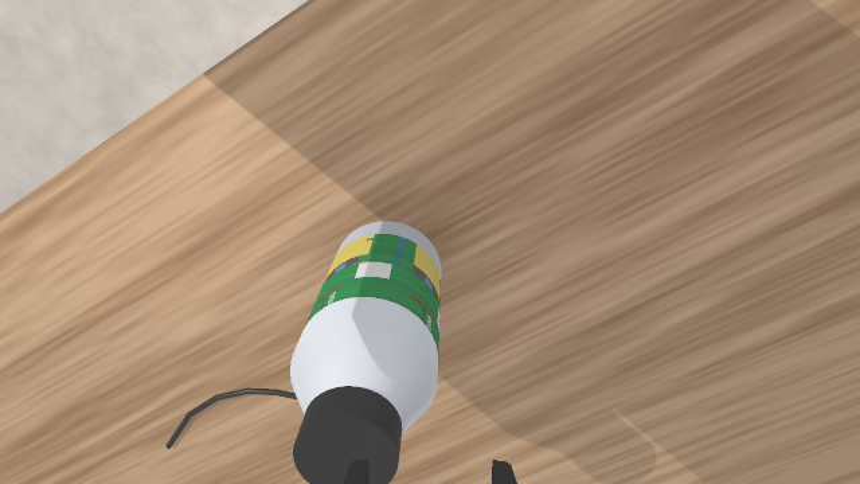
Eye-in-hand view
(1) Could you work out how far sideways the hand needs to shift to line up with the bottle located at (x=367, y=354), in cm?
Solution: Left: 2.0 cm
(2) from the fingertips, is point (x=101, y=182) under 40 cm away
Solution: Yes
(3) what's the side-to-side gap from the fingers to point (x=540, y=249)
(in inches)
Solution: Right: 2.0 in
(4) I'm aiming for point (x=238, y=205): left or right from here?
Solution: Left
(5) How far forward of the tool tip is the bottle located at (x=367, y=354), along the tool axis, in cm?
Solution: 4.6 cm
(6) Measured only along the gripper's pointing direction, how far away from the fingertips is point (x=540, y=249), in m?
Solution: 0.139 m
